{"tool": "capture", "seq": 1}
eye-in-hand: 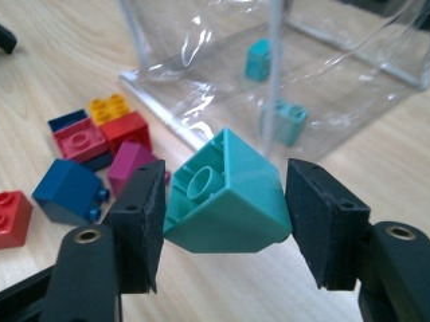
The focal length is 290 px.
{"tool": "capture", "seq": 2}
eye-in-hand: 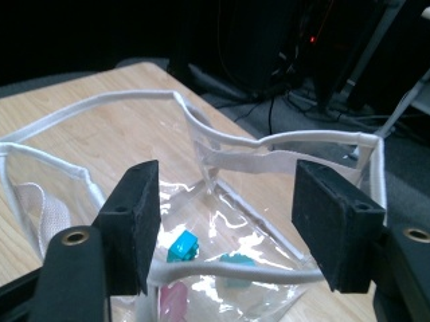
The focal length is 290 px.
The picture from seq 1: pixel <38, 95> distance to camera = 28 cm
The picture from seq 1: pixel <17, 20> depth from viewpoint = 38 cm
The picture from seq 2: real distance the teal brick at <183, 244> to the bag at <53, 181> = 16 cm
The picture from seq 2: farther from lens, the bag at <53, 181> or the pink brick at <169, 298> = The pink brick
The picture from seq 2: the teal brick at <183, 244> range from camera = 32 cm
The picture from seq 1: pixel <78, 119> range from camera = 25 cm
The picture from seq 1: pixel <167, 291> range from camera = 17 cm
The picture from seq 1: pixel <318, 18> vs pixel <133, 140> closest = Pixel <133, 140>
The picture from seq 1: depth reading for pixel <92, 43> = 35 cm
